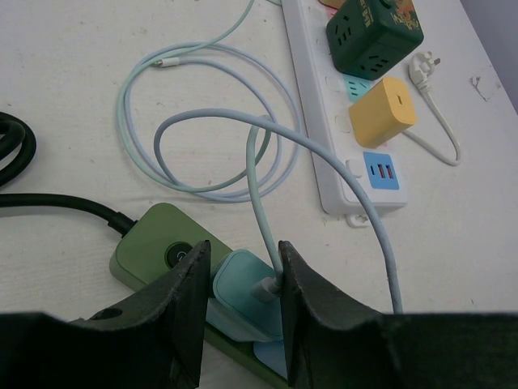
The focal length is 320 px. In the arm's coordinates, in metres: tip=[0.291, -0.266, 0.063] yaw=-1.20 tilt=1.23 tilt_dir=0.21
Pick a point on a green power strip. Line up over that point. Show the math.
Green power strip: pixel (164, 235)
Where the gripper would land: (246, 249)
Gap right in the image ≈ -0.033 m
Gap up in the image ≈ 0.012 m
Image right, in the arm's axes = (cos(yaw), sin(yaw)) = (cos(-1.20), sin(-1.20)) = (0.362, -0.932)
Image up, in the arm's axes = (-sin(yaw), cos(yaw)) = (0.932, 0.362)
Move = gap right × image right + gap up × image up = -0.033 × (0.362, -0.932) + 0.012 × (0.932, 0.362) = (-0.001, 0.035) m
New position = tip + move = (0.291, -0.266) + (-0.001, 0.035) = (0.290, -0.231) m
Length of the move = √((-0.001)² + 0.035²) = 0.035 m
Lined up before moving (within 0.02 m)? 0.035 ≥ 0.02, so no
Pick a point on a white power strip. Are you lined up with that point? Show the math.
White power strip: pixel (328, 91)
Where the gripper would land: (246, 249)
Gap right in the image ≈ 0.091 m
Gap up in the image ≈ 0.152 m
Image right, in the arm's axes = (cos(yaw), sin(yaw)) = (cos(-1.20), sin(-1.20)) = (0.362, -0.932)
Image up, in the arm's axes = (-sin(yaw), cos(yaw)) = (0.932, 0.362)
Move = gap right × image right + gap up × image up = 0.091 × (0.362, -0.932) + 0.152 × (0.932, 0.362) = (0.175, -0.030) m
New position = tip + move = (0.291, -0.266) + (0.175, -0.030) = (0.466, -0.296) m
Length of the move = √(0.175² + (-0.030)²) = 0.178 m
Lined up (within 0.02 m)? 0.178 ≥ 0.02, so no
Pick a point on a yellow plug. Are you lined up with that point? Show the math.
Yellow plug: pixel (384, 113)
Where the gripper would land: (246, 249)
Gap right in the image ≈ 0.116 m
Gap up in the image ≈ 0.115 m
Image right, in the arm's axes = (cos(yaw), sin(yaw)) = (cos(-1.20), sin(-1.20)) = (0.362, -0.932)
Image up, in the arm's axes = (-sin(yaw), cos(yaw)) = (0.932, 0.362)
Move = gap right × image right + gap up × image up = 0.116 × (0.362, -0.932) + 0.115 × (0.932, 0.362) = (0.149, -0.066) m
New position = tip + move = (0.291, -0.266) + (0.149, -0.066) = (0.440, -0.332) m
Length of the move = √(0.149² + (-0.066)²) = 0.163 m
Lined up (within 0.02 m)? 0.163 ≥ 0.02, so no
